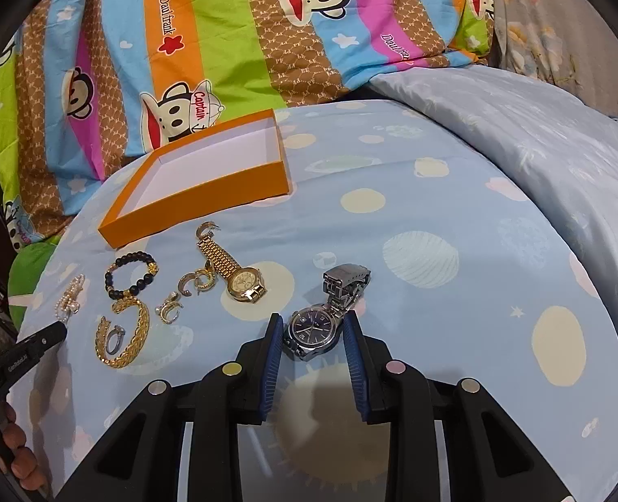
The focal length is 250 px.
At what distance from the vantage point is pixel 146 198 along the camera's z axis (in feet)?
0.909

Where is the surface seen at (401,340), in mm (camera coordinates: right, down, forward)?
(46, 45, 115)

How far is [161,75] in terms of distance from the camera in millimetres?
417

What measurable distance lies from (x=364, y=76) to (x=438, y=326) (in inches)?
20.43

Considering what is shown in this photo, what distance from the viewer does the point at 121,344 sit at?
0.137 m

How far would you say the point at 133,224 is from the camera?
20.4 cm

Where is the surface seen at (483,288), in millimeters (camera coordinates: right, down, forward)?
(104, 22, 123)

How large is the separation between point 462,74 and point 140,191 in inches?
28.15

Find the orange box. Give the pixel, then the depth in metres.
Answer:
[198, 188], 0.197 metres

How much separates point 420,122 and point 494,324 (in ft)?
0.979

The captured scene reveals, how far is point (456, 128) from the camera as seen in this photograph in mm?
252

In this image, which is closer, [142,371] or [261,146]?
[142,371]

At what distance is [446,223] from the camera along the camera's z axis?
16.3 centimetres

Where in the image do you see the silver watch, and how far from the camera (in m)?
(314, 331), 0.119 m

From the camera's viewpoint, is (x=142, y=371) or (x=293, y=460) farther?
(x=142, y=371)

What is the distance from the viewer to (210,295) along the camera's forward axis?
15.5 cm

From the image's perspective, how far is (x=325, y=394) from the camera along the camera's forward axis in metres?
0.104

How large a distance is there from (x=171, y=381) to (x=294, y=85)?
554 millimetres

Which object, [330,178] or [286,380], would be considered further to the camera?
[330,178]
